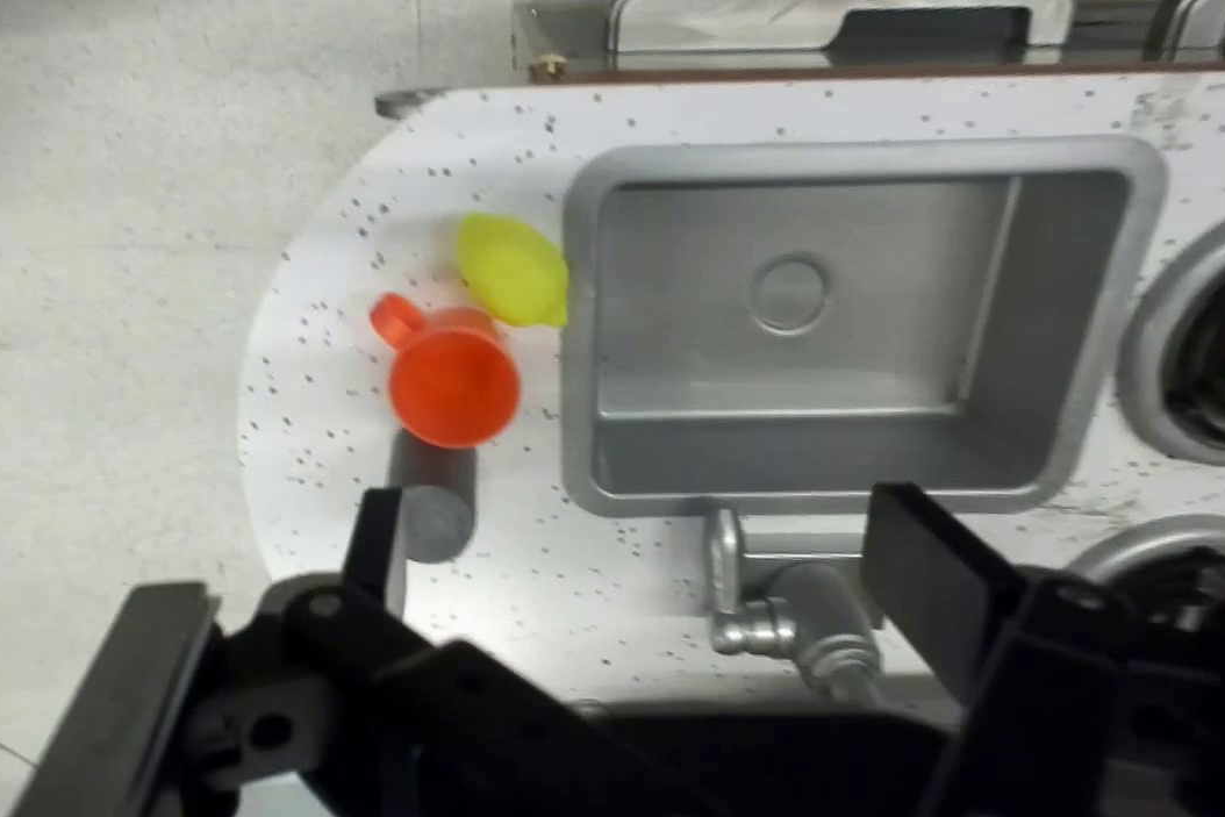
**Question:** Tell me which of the gray sink basin near [849, 303] and the cup near [456, 379] is more distant from the lens.
**Answer:** The gray sink basin lies farther out.

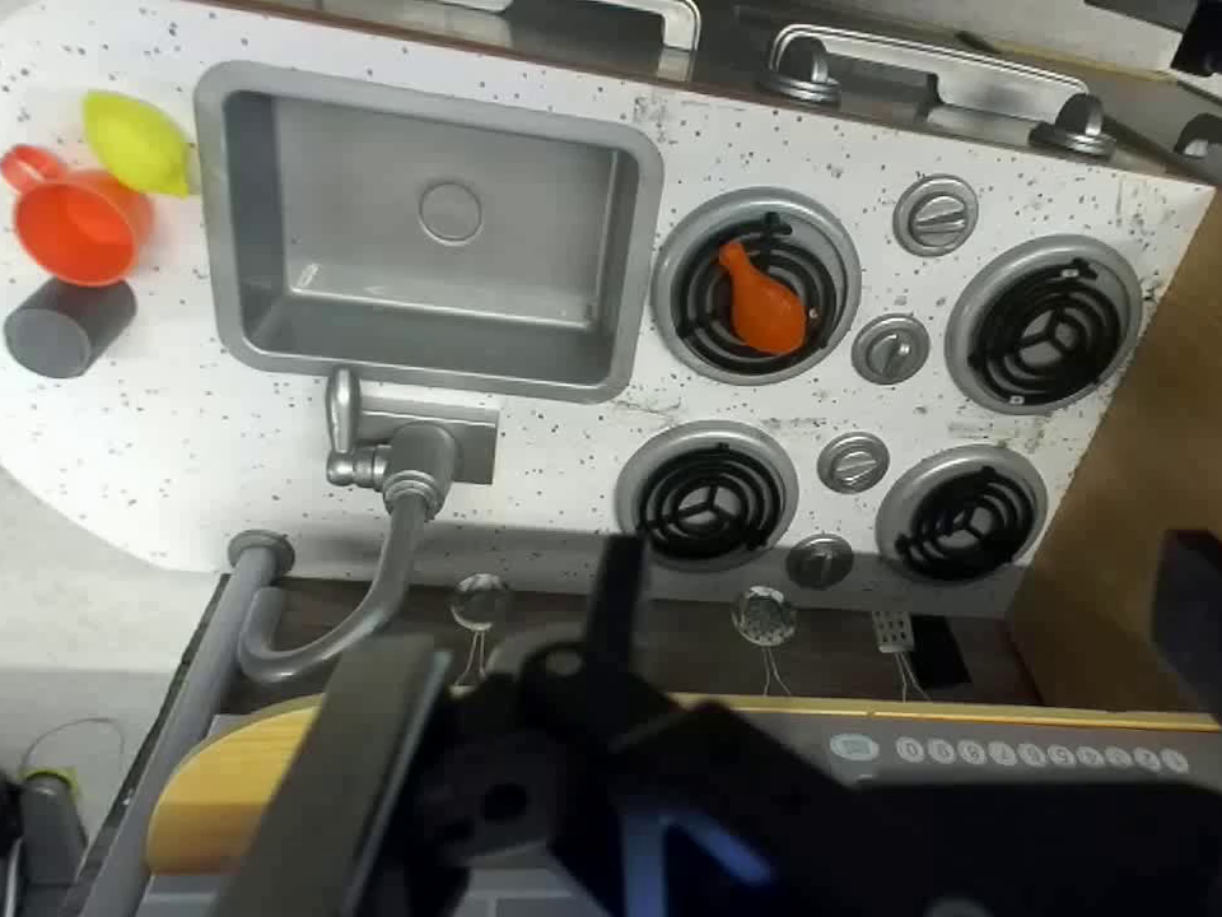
**Question:** Tell me which of the red cup near [84, 218] and the gray sink basin near [429, 220] is more distant from the lens.
**Answer:** The gray sink basin lies farther out.

